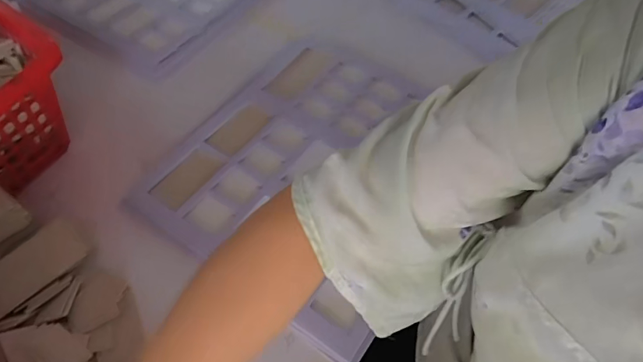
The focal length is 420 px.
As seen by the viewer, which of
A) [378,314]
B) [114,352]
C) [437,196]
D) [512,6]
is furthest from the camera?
[512,6]

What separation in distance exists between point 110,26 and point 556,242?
0.78 metres

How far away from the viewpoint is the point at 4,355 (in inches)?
14.60

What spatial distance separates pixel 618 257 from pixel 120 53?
2.360ft

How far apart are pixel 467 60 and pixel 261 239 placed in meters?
0.68

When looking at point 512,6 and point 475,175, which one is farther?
point 512,6

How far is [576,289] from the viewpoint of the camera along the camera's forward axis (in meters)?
0.22

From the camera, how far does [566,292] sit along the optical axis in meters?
0.22

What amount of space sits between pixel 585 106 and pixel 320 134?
1.411 ft

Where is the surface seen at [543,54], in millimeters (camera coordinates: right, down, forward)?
(110, -63, 225)

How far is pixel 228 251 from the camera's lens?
274 mm

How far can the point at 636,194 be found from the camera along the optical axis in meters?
0.20

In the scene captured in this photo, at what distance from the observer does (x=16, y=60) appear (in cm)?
50.1

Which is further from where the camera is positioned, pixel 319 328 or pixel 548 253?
pixel 319 328

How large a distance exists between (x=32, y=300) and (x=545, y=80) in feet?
1.71

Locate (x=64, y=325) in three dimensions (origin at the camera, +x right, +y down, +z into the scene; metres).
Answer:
(-0.284, 0.159, 0.431)

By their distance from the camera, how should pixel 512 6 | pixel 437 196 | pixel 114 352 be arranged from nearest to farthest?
pixel 437 196, pixel 114 352, pixel 512 6

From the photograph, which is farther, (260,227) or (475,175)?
(260,227)

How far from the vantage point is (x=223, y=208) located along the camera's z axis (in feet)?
1.74

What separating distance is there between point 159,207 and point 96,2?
1.603 feet

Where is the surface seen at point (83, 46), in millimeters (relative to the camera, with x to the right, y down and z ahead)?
(-413, -233, 693)

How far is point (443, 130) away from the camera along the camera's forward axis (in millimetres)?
246

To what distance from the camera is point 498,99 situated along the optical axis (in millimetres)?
234
